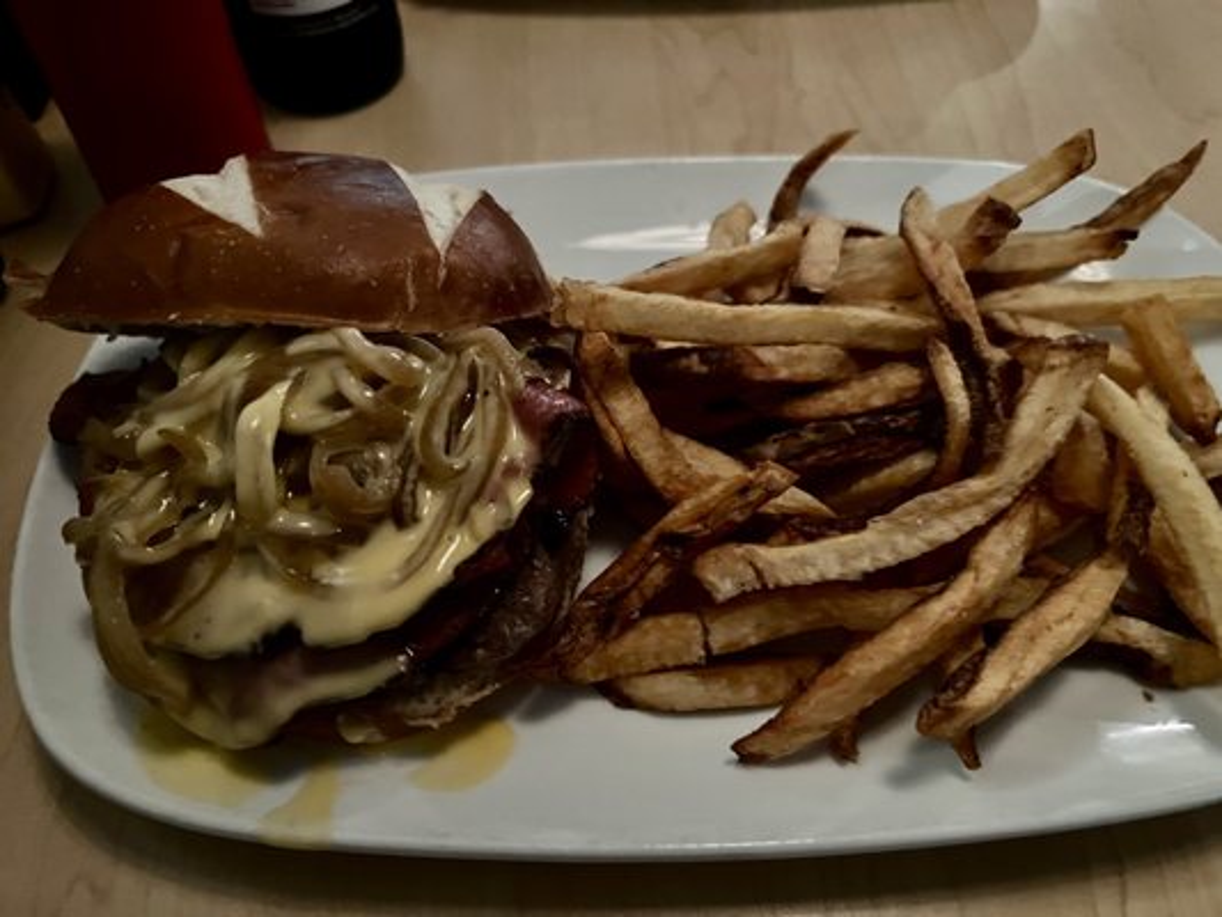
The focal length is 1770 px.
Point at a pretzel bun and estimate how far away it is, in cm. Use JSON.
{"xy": [296, 253], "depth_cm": 37.4}
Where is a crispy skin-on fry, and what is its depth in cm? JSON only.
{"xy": [927, 507], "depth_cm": 36.5}
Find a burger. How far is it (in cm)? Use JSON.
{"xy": [319, 448], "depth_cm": 36.4}
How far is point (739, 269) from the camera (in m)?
0.416
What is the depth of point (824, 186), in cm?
48.3
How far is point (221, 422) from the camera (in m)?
0.367
